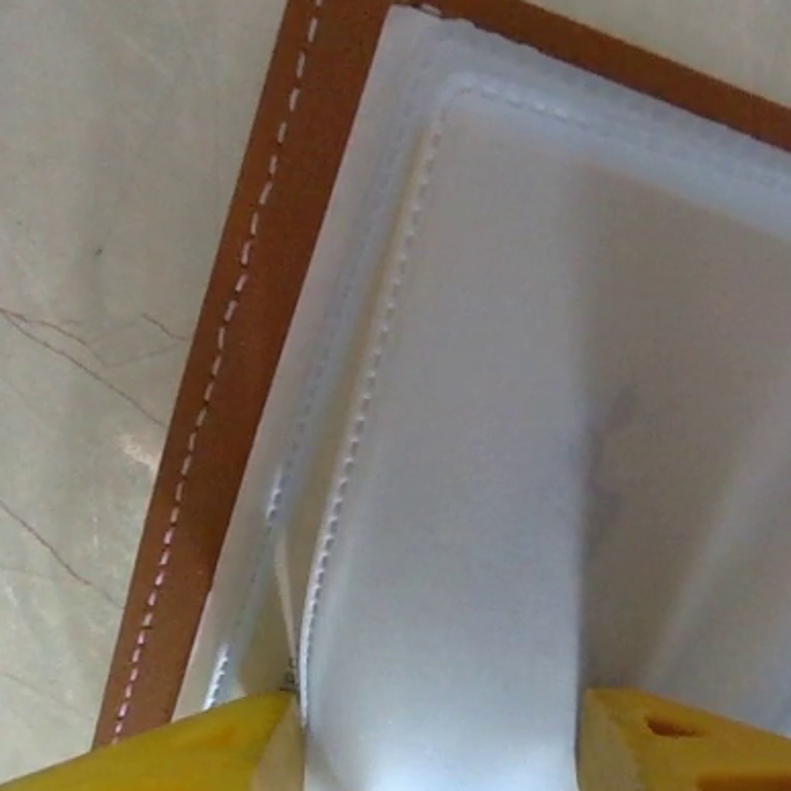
Please say if the card holder at [225, 350] is on the left or right of the tool.
[A] left [B] right
-> A
How far forward is the card holder at [225, 350], measured from the fingertips along where the gripper points?
[A] 30 millimetres [B] 14 millimetres
-> B
In the wrist cam view, is the card holder at [225, 350] up or down from where the gripper points, and by how much?
[A] 42 millimetres up [B] 42 millimetres down
-> A
